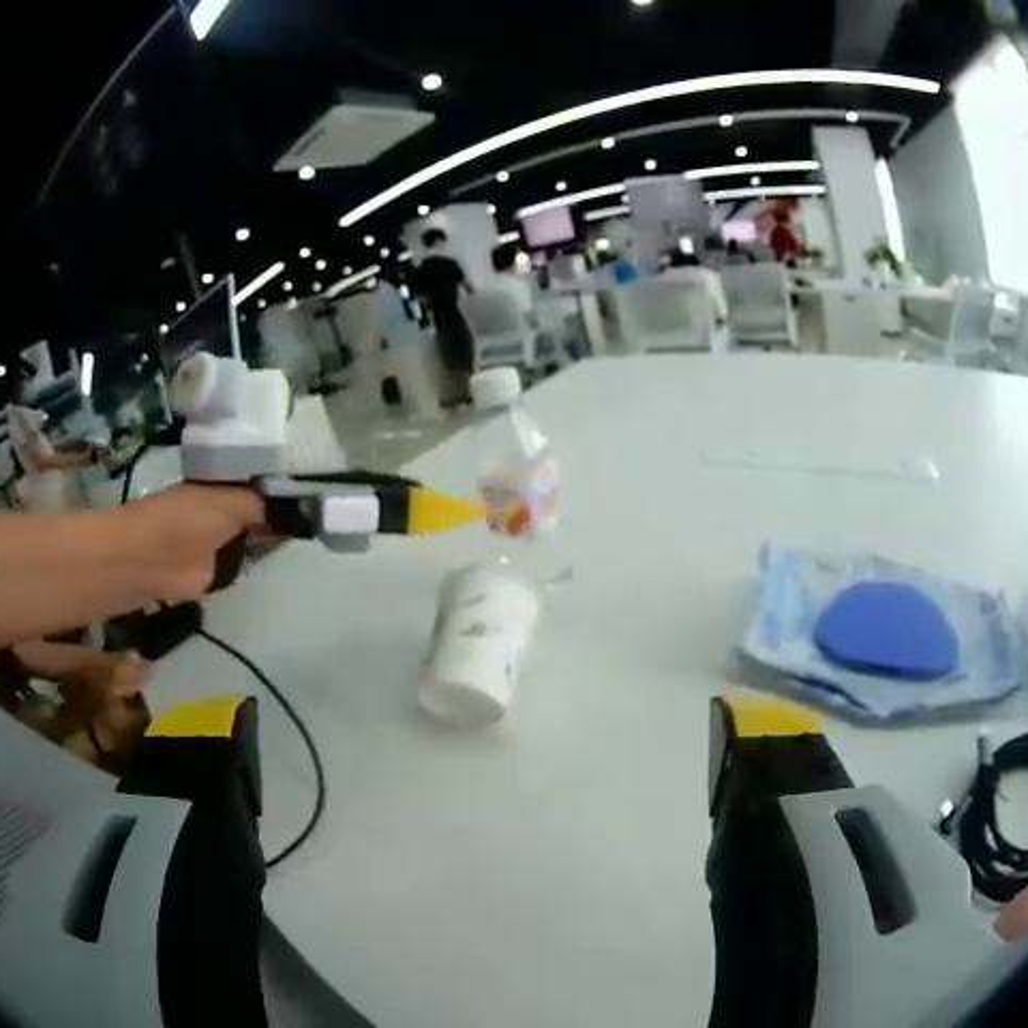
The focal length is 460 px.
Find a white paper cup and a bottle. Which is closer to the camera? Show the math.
White paper cup: at (491, 605), depth ~ 26.8 cm
Bottle: at (519, 470), depth ~ 30.3 cm
Compare the depths: 26.8 < 30.3
Answer: white paper cup
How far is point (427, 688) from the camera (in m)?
0.244
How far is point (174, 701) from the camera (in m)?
0.327
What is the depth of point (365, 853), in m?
0.187
